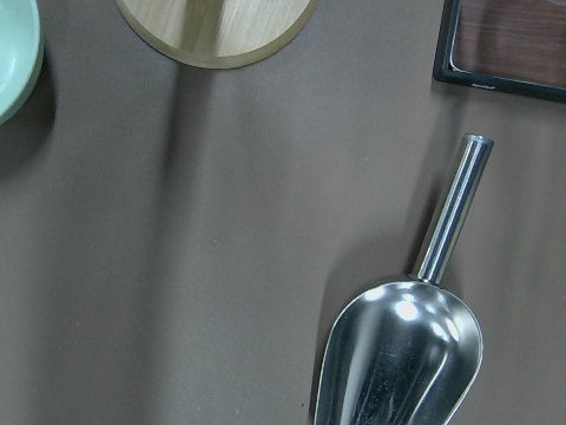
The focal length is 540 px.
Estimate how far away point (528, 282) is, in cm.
38.7
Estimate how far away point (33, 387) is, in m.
0.38
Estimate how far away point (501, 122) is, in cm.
38.5
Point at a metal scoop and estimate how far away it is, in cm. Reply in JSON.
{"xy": [402, 359], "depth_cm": 36.1}
